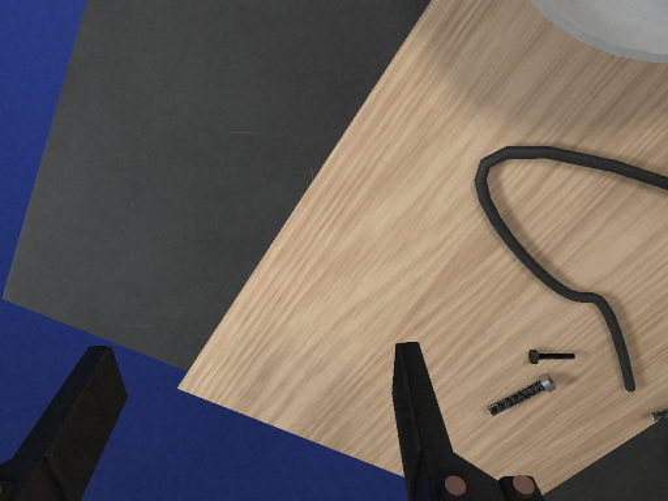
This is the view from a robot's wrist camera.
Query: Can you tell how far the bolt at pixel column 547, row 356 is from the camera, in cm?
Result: Approximately 31.6 centimetres.
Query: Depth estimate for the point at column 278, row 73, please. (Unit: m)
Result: It's roughly 0.227 metres from the lens.
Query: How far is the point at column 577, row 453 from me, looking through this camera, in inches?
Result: Roughly 15.0 inches from the viewpoint.
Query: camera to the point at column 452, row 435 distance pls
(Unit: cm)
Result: 37.1 centimetres from the camera.
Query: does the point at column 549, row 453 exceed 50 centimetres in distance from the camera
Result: no
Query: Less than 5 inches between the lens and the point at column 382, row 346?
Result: no
